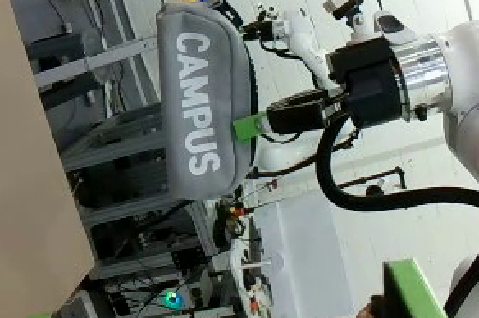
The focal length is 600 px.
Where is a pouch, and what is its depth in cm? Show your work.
Position in the image: (202, 109)
Edge pixels: (202, 4), (213, 199)
Apparent size = √((213 − 202)² + (199 − 4)²) = 195 px
Actual size ≈ 20.4 cm
Depth = focal length × actual size ÷ apparent size = 600 × 20.4 ÷ 195 = 62.8 cm
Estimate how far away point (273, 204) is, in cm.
258.1
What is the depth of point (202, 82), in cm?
60.0
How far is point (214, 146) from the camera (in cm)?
61.8
